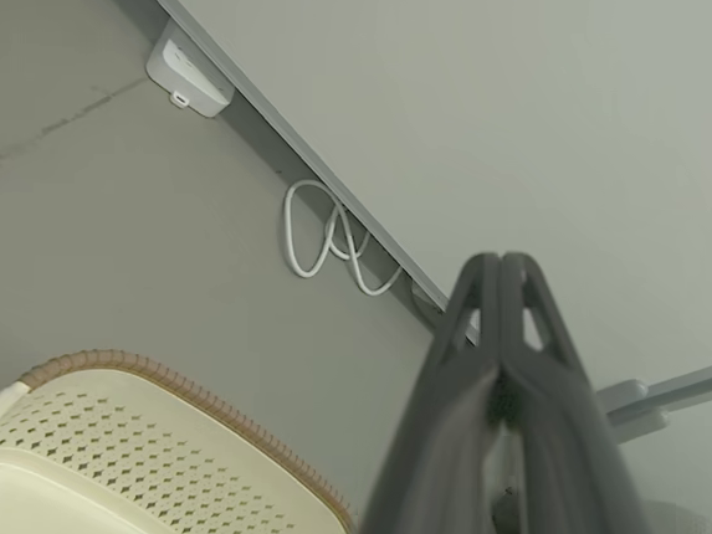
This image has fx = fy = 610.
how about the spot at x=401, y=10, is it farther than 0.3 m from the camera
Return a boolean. true
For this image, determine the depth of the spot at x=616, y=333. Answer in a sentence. That's 0.809 m.
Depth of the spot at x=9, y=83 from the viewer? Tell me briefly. Looks like 0.628 m.
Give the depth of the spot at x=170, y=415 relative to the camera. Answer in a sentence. I'd say 0.465 m.
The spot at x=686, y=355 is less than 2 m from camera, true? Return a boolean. true
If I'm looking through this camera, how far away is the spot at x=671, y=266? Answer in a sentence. The spot at x=671, y=266 sits about 0.711 m away.
